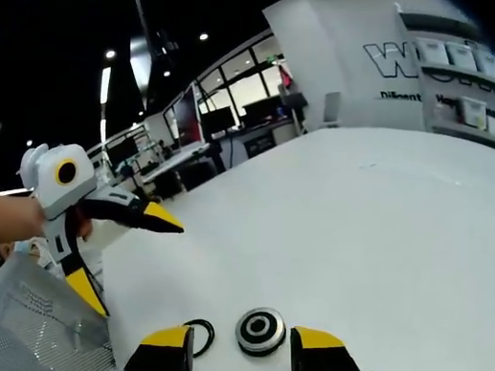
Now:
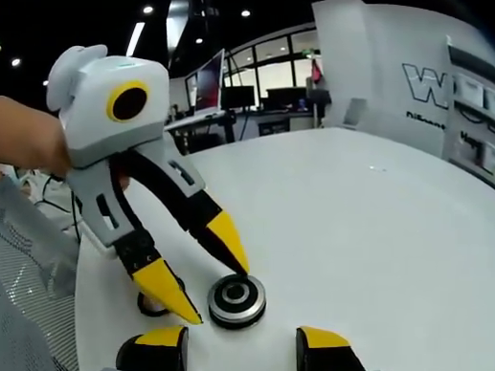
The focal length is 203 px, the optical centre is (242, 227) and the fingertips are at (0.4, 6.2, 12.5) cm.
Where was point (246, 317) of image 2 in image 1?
[270, 345]
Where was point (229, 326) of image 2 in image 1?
[256, 354]
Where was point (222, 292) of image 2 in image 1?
[246, 326]
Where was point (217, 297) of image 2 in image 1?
[243, 332]
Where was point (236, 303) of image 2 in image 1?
[260, 335]
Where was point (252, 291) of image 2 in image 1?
[271, 321]
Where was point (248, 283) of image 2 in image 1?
[267, 315]
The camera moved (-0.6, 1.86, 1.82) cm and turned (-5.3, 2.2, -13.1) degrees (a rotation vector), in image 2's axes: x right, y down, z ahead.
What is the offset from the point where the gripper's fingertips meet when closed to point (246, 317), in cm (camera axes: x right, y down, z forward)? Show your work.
Match in image 1: (270, 345)
Lens distortion: too large to triangulate
Depth: about 12.6 cm
Right of the camera: about 0.2 cm
Down from the camera: about 6.0 cm
From the fingertips = (right, down, depth) - fingertips = (0.2, 6.0, 12.6) - (0.4, 6.2, 12.5) = (-0.2, -0.2, 0.1) cm
Between the fingers? yes
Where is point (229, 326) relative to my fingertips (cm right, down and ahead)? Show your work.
Match in image 1: (256, 354)
Lens distortion: too large to triangulate
Depth: about 13.2 cm
Right of the camera: about -0.9 cm
Down from the camera: about 7.0 cm
From the fingertips = (right, down, depth) - fingertips = (-0.9, 7.0, 13.2) - (0.4, 6.2, 12.5) = (-1.3, 0.8, 0.7) cm
Between the fingers? maybe
